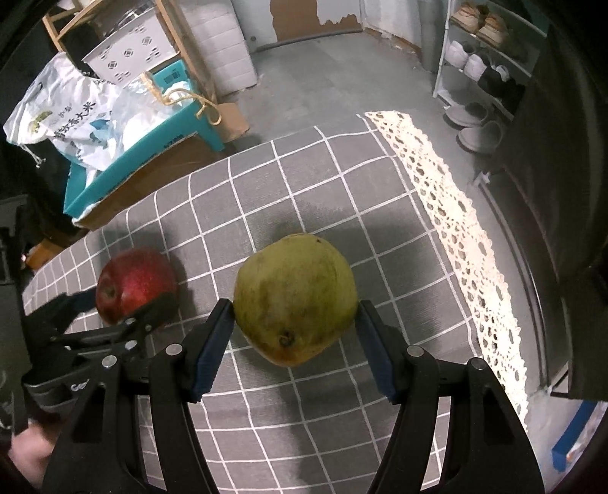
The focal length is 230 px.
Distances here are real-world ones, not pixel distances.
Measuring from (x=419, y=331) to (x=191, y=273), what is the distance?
0.175 meters

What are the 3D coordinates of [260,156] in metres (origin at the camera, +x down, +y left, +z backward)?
(-0.072, 0.027, -0.178)

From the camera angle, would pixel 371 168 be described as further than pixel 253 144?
No

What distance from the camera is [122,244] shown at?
192mm

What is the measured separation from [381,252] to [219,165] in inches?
5.85

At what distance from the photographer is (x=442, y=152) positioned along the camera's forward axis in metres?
0.594

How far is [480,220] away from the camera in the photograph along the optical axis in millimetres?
503

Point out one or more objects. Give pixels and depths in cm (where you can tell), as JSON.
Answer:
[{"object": "green-yellow fruit", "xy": [296, 296], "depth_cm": 9.4}, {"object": "white perforated bin", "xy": [125, 57]}, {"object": "apple", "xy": [133, 281], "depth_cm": 12.9}]

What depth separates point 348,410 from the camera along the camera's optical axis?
123 millimetres

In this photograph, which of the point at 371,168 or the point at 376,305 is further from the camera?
the point at 371,168

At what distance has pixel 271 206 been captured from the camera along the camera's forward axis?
17.5 cm

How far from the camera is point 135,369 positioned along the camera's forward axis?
63 mm

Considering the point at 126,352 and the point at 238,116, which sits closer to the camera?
the point at 126,352

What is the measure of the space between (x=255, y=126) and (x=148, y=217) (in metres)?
0.682

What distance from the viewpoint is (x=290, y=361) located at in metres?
0.097

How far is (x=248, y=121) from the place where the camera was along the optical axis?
767 millimetres

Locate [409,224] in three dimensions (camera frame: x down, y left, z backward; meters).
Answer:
(-0.015, -0.078, -0.145)

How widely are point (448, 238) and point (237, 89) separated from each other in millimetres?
1053
